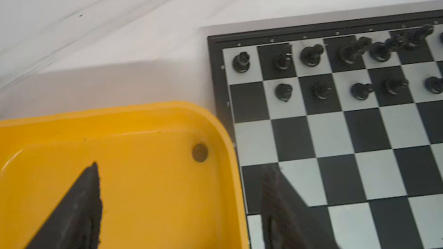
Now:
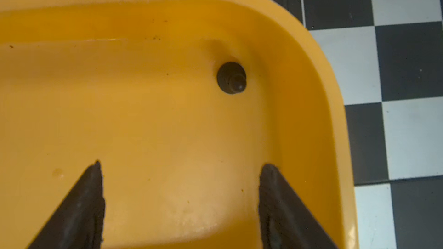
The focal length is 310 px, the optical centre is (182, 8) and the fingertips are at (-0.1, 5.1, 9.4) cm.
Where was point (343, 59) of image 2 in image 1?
[255, 139]
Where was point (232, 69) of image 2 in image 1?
[200, 147]
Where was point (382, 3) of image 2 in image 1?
[273, 107]
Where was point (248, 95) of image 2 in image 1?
[208, 162]
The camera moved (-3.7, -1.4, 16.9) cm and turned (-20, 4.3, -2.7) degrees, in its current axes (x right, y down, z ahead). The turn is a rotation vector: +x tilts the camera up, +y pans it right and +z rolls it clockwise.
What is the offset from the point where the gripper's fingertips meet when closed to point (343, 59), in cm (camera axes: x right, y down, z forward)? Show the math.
Same point in image 1: (255, 139)
Lens distortion: small
Corrected for the turn = (255, 139) rotated by (20, -4.3, 2.7) degrees = (223, 25)
Disparity in x = 223 - 343 = -120 px
Pixels from centre = 223 - 182 = 41 px
Depth = (focal length * move right - pixels from centre * move ahead) / disparity = (310 * (-3.7) - 41 * 16.9) / (-120) = (-1147 - 692.9) / (-120) = -1839.9 / (-120) = 15.3 cm
Right of the camera = (x - centre x) * depth / focal length = (343 - 182) * 15.3 / 310 = 7.9 cm
Down from the camera = (y - centre y) * depth / focal length = (59 - 8) * 15.3 / 310 = 2.5 cm
Offset = (right, down, depth) - fingertips = (7.9, 2.5, 15.3) - (-0.1, 5.1, 9.4) = (8.0, -2.6, 5.9) cm
If I closed now, would that point be between the fingertips? no
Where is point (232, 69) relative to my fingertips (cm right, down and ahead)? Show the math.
Same point in image 1: (200, 147)
Lens distortion: small
Corrected for the turn = (200, 147) rotated by (20, -4.3, 2.7) degrees = (172, 31)
Disparity in x = 172 - 232 = -60 px
Pixels from centre = 172 - 182 = -10 px
Depth = (focal length * move right - pixels from centre * move ahead) / disparity = (310 * (-3.7) - (-10) * 16.9) / (-60) = (-1147 - (-169)) / (-60) = -978 / (-60) = 16.3 cm
Right of the camera ≈ 2.6 cm
Down from the camera ≈ 3.0 cm
Offset = (right, down, depth) - fingertips = (2.6, 3.0, 16.3) - (-0.1, 5.1, 9.4) = (2.7, -2.1, 6.9) cm
If I closed now, would that point be between the fingertips? no
